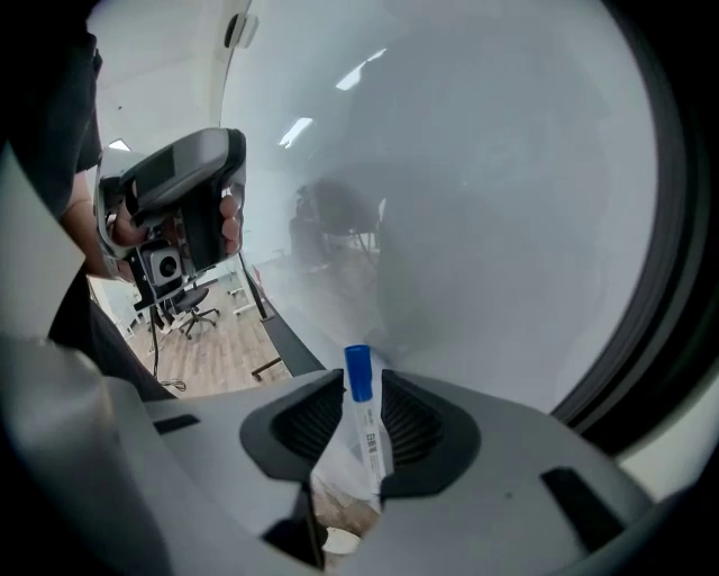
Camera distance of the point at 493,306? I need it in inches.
The point at 493,306 sits about 2.1 inches away.

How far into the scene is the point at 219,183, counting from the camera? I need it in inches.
Approximately 3.3 inches.

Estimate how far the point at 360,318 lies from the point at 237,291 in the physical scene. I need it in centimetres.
I get 334.2 centimetres.

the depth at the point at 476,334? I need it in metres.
Maybe 0.062 metres.

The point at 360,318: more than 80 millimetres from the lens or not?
Yes.

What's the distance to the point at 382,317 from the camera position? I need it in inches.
Approximately 4.2 inches.

